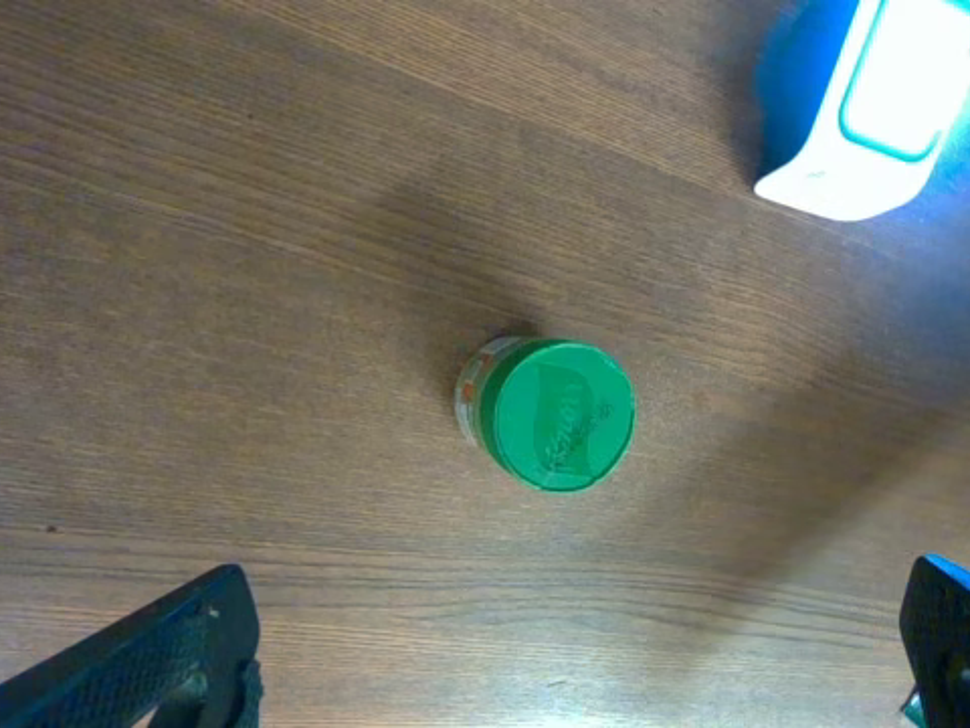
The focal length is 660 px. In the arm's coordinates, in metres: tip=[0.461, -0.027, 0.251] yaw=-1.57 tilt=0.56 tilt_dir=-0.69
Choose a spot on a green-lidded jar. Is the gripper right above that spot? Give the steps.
Green-lidded jar: at (544, 387)
Spot straight below the gripper: (393, 414)
Offset right in the image ≈ 0.054 m
Offset up in the image ≈ 0.018 m
Image right, in the arm's axes = (cos(yaw), sin(yaw)) = (cos(-1.57), sin(-1.57)) = (0.001, -1.000)
Image up, in the arm's axes = (-sin(yaw), cos(yaw)) = (1.000, 0.001)
Move = offset right × image right + offset up × image up = 0.054 × (0.001, -1.000) + 0.018 × (1.000, 0.001) = (0.018, -0.054) m
Goal = tip + move = (0.461, -0.027) + (0.018, -0.054) = (0.479, -0.081) m
Length of the move = √(0.018² + (-0.054)²) = 0.057 m
Lined up (within 0.02 m)? 0.057 ≥ 0.02, so no
